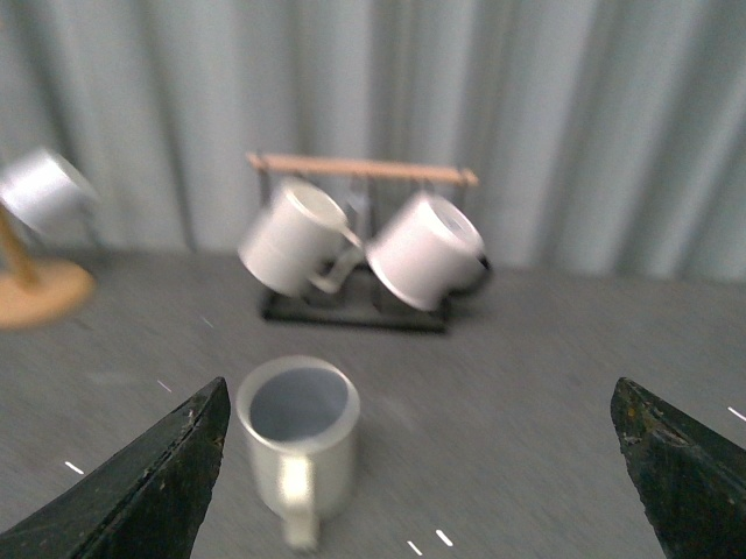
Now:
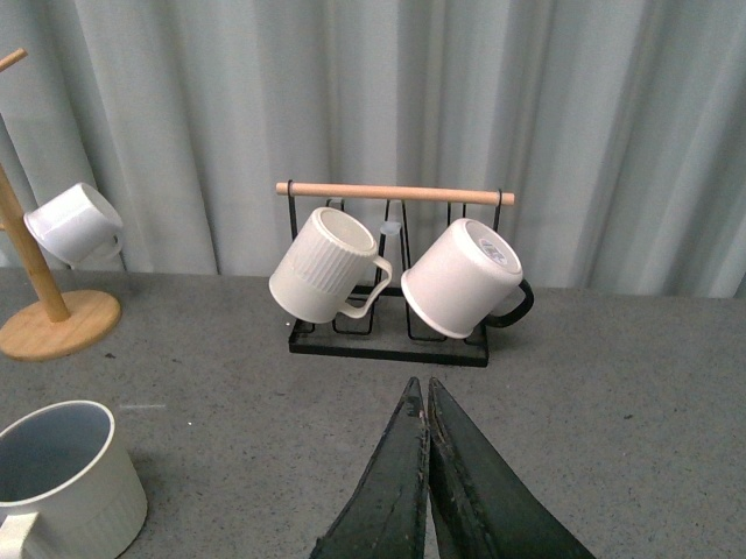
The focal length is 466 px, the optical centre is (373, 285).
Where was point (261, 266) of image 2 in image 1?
[233, 239]
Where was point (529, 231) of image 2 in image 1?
[492, 211]
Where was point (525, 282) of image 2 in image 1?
[486, 258]
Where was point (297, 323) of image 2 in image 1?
[269, 294]
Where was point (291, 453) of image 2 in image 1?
hidden
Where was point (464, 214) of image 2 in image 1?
[429, 191]
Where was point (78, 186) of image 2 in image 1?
[47, 154]
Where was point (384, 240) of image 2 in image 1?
[354, 216]
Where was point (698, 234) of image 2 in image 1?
[646, 217]
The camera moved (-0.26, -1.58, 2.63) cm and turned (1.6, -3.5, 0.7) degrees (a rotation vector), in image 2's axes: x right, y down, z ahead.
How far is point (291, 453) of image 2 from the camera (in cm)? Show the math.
In image 1: hidden, so can't triangulate
Estimated depth: about 41.4 cm
